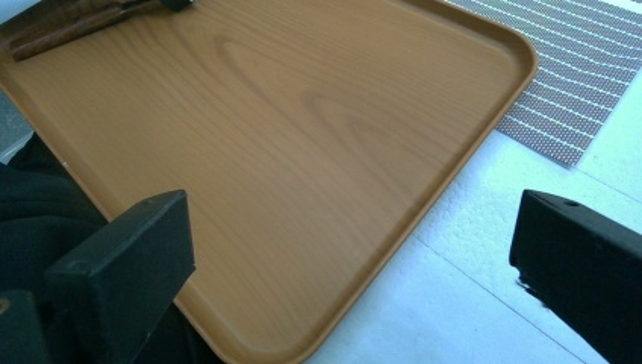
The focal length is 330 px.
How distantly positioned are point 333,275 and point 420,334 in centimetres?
5.0

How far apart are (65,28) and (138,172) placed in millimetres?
187

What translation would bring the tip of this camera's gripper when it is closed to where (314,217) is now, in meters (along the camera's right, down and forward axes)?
(-0.012, 0.014, 0.074)

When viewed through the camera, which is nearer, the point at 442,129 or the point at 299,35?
the point at 442,129

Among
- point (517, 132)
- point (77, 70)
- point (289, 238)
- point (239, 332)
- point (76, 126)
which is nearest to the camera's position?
point (239, 332)

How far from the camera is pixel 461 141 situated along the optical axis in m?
0.20

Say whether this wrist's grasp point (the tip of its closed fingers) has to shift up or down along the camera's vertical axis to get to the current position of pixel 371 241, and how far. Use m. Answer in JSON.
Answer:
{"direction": "down", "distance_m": 0.026}

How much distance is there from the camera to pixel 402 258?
0.574 feet

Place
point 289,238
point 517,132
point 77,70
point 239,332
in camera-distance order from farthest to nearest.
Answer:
point 77,70 > point 517,132 > point 289,238 > point 239,332

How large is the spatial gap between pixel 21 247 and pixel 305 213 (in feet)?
0.48

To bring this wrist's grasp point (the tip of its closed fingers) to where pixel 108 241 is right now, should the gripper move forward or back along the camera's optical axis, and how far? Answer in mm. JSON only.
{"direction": "back", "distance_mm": 47}

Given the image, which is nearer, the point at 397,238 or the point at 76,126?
the point at 397,238

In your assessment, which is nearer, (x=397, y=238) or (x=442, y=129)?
(x=397, y=238)

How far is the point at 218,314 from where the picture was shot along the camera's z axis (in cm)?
16.7

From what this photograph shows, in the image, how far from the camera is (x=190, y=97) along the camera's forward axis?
23.9 cm

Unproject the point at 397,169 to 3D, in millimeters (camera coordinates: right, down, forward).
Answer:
(46, -7, 195)

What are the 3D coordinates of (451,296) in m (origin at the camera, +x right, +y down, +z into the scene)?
(0.066, 0.057, 0.164)

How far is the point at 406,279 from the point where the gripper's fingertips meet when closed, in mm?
81

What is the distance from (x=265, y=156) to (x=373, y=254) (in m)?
0.09

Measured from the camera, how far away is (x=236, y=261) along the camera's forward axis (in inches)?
7.05

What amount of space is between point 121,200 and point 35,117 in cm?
11.1

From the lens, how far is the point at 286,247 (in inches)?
7.09

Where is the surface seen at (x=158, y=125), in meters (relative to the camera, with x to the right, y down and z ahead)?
(-0.114, -0.040, 0.231)

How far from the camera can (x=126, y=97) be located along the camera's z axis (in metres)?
0.25

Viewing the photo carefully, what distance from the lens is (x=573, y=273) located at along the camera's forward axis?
73 mm

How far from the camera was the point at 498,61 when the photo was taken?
225 mm

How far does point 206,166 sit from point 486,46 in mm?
211
